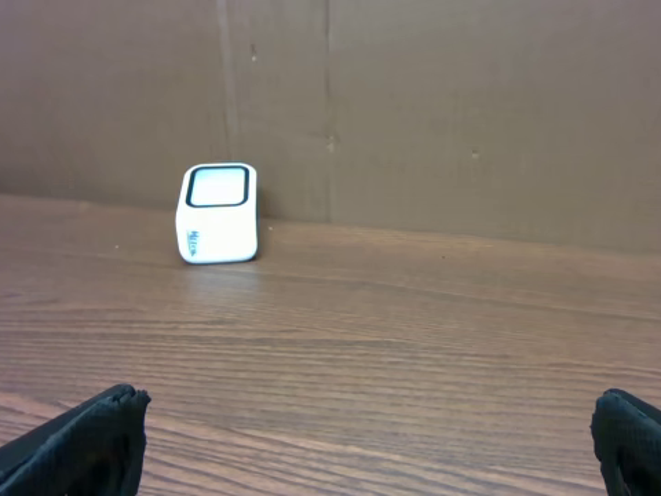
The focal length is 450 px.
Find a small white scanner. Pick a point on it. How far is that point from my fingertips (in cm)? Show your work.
Where the fingertips would meet: pixel (379, 410), depth ≈ 9.5 cm
Small white scanner: pixel (216, 236), depth ≈ 51.4 cm
Ahead = object depth - fingertip depth = 51.4 - 9.5 = 41.9 cm
Right of the fingertips ≈ -18.8 cm
Down from the fingertips ≈ -4.6 cm
Distance = sqrt(ahead^2 + right^2 + down^2) = sqrt(41.9^2 + (-18.8)^2 + (-4.6)^2) = 46.2 cm
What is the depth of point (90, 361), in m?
0.37
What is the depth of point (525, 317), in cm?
45.1
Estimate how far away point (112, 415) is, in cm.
8.3
